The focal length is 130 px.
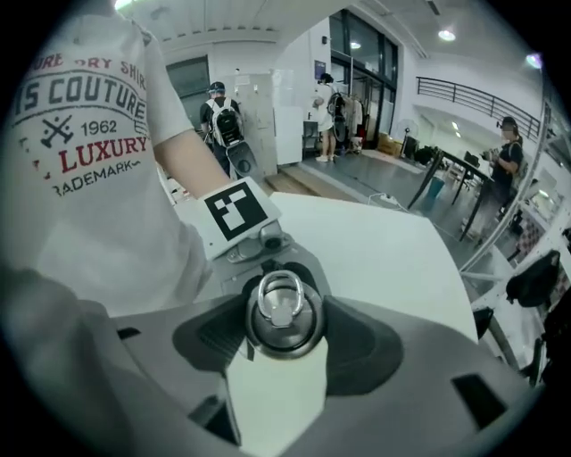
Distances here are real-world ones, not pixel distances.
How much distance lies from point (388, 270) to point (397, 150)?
562.2 cm

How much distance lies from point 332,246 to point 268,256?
200 millimetres

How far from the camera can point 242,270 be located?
0.14 m

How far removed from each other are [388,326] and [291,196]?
455 mm

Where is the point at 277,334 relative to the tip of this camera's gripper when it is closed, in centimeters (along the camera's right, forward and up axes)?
(0.0, -2.9, -1.8)

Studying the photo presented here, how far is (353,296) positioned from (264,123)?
2.61 m

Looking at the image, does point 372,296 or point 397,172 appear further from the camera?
point 397,172

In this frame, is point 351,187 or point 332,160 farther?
point 332,160

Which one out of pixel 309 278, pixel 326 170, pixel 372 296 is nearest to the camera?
pixel 309 278

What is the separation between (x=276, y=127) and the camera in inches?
80.36

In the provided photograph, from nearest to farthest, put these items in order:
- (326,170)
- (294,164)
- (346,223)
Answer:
(346,223), (326,170), (294,164)

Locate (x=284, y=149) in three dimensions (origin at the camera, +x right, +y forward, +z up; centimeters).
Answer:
(-8.1, 234.0, 154.0)

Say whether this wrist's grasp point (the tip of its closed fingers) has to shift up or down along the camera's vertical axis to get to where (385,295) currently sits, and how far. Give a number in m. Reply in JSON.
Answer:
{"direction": "down", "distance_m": 0.076}

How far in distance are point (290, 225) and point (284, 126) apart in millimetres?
2548

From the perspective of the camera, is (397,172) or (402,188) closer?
(402,188)

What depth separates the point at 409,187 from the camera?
5.520ft

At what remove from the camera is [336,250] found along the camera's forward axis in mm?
302

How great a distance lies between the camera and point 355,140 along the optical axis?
9.444 ft

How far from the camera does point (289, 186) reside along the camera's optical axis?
2049 mm

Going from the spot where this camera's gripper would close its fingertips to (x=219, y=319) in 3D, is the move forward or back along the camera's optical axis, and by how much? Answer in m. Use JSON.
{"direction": "back", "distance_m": 0.048}

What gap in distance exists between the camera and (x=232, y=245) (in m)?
0.14

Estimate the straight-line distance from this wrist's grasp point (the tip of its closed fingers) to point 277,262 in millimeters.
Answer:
55

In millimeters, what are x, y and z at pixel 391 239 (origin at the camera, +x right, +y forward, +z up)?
(280, 313, -27)

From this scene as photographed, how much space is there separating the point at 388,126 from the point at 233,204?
21.688 ft

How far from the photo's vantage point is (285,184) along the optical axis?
82.73 inches

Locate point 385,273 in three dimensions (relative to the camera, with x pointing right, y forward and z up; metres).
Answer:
(0.212, 0.247, -0.095)

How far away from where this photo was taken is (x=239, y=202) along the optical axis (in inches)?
5.47
